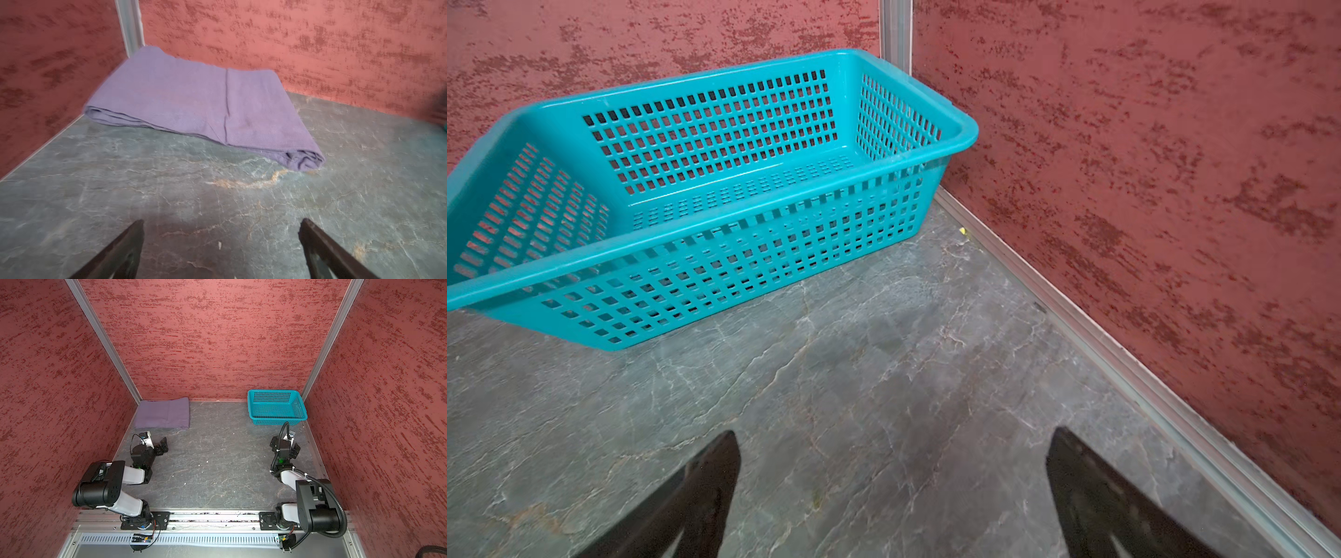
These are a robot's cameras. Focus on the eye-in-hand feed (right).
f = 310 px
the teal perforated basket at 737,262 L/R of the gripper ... left
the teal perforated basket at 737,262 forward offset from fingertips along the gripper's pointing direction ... 5.6 in
